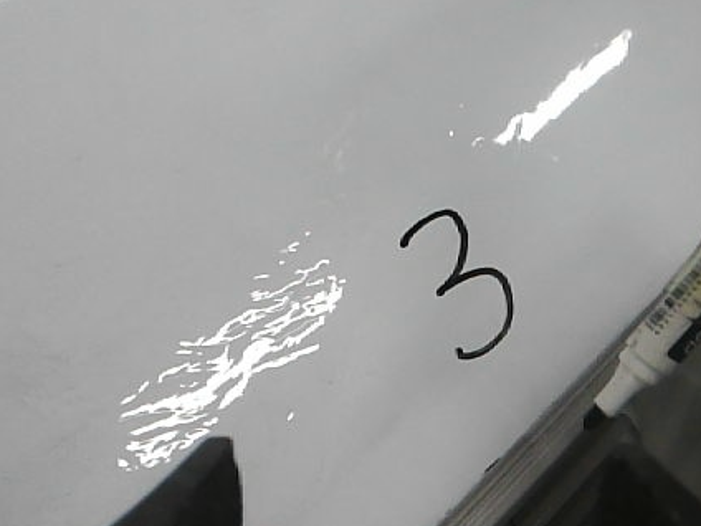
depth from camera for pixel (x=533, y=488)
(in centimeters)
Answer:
34.3cm.
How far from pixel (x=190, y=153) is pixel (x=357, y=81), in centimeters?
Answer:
7.8cm.
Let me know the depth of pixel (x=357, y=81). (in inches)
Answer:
13.8in.
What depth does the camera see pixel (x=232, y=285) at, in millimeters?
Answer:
323mm.
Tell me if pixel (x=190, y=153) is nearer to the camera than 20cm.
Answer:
No.
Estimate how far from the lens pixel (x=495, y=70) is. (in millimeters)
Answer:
374mm.
